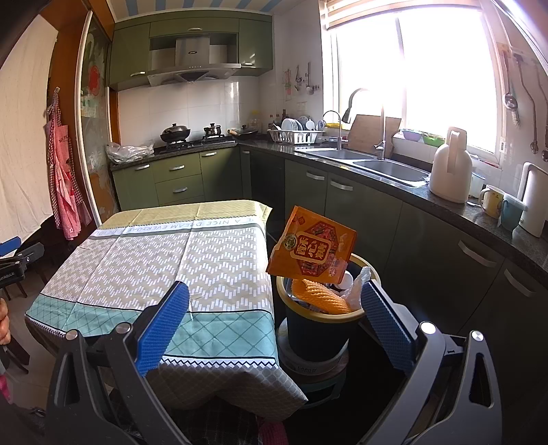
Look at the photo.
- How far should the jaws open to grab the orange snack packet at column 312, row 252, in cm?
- 11.5cm
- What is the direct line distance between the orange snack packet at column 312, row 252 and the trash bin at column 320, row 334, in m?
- 0.190m
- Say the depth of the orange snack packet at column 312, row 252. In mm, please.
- 358mm
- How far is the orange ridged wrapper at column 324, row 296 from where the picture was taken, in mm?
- 354mm
